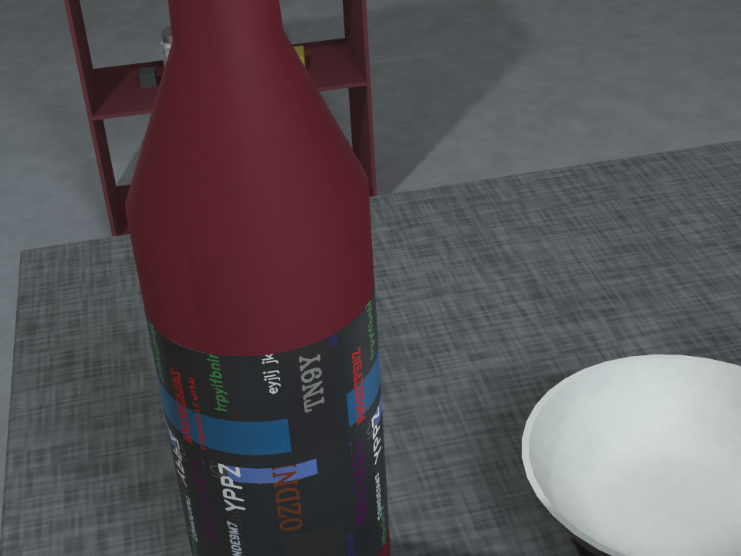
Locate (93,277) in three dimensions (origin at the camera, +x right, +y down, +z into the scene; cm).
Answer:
(-16.2, 0.0, 66.8)

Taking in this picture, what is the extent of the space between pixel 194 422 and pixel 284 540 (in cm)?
5.5

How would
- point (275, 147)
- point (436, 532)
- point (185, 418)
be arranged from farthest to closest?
point (436, 532) > point (185, 418) > point (275, 147)

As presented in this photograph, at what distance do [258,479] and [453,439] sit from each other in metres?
0.177

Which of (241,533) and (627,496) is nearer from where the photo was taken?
(241,533)

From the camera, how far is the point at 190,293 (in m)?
0.337

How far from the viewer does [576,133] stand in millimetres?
2449

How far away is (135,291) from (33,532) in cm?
18.7

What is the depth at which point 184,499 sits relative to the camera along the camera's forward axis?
0.406m

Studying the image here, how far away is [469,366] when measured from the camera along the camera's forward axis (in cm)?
57.9

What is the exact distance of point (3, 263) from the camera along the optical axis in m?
2.122

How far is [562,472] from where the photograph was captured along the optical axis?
19.39 inches

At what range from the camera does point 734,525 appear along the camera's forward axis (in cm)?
47.4

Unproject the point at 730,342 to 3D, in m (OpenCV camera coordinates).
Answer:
(0.184, 0.033, 0.585)

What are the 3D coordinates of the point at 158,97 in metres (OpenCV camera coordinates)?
(-0.062, -0.052, 0.333)

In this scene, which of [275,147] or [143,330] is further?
[143,330]

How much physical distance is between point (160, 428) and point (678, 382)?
0.803 ft

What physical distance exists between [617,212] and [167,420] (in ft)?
1.284

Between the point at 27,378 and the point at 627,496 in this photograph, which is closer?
the point at 627,496

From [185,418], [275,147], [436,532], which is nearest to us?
[275,147]

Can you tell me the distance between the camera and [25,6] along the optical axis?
130.27 inches

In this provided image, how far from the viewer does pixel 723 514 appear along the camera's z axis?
0.480m

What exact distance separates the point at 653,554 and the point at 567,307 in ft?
0.598
